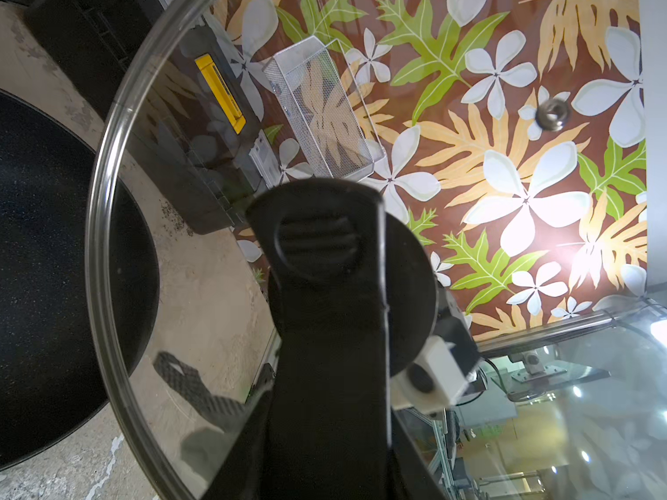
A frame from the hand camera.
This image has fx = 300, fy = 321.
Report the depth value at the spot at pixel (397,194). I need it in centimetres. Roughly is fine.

Somewhere near 72 centimeters.

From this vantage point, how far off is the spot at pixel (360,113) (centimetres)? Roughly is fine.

66 centimeters or so.

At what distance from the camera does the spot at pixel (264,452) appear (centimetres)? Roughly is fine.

It's roughly 7 centimeters from the lens.

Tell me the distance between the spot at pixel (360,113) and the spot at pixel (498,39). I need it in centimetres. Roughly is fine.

Roughly 30 centimeters.

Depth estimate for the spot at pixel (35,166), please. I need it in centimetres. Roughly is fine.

About 33 centimeters.

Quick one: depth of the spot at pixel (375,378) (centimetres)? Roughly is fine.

Close to 8 centimeters.

